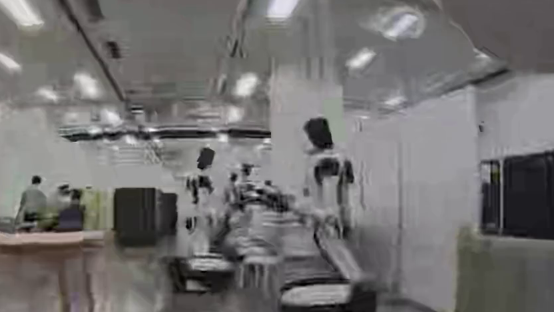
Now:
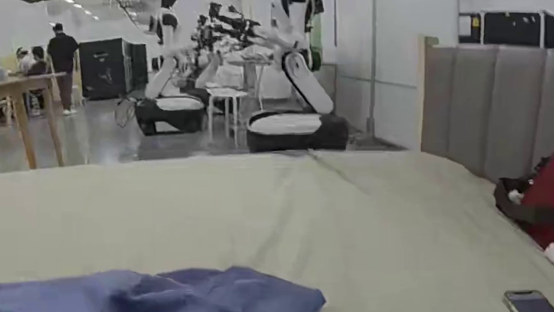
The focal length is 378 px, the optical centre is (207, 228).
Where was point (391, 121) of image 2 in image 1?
[419, 283]
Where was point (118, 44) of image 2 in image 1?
[152, 192]
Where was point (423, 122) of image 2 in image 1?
[455, 307]
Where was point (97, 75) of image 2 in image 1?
[129, 220]
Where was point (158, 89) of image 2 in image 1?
[190, 247]
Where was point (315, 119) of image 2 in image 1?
[346, 289]
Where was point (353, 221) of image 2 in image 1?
out of view
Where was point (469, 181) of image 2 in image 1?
out of view
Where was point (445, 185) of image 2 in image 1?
out of view
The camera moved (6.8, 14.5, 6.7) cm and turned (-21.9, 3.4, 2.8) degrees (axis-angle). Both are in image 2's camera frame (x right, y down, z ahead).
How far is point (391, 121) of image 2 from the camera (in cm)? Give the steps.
Match in image 1: (419, 283)
Lens distortion: too large to triangulate
Depth by eye ≈ 290.1 cm
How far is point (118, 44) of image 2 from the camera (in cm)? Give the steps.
Match in image 1: (152, 192)
Lens distortion: too large to triangulate
Depth by eye ≈ 689.3 cm
